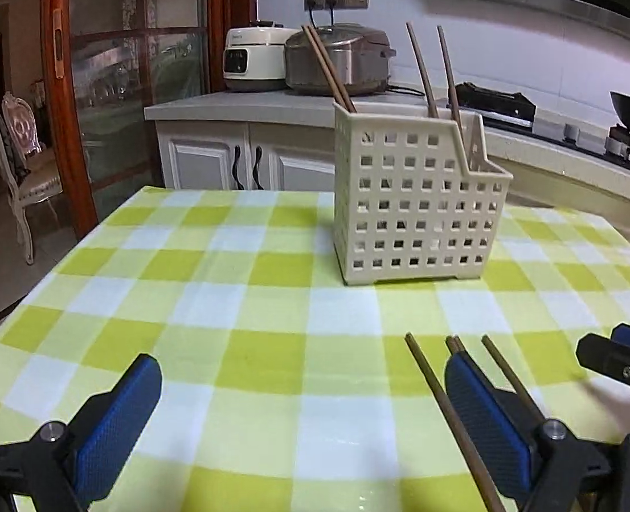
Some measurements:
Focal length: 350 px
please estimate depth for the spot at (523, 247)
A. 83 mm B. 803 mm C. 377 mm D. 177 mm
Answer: C
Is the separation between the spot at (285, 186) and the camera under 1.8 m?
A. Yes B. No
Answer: A
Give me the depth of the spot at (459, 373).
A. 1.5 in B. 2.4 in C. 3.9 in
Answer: C
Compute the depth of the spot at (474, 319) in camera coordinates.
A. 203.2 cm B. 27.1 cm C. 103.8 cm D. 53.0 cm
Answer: B
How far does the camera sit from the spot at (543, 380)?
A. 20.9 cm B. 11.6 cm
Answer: A
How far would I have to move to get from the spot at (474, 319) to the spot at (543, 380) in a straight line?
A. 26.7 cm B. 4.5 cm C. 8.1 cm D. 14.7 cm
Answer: C
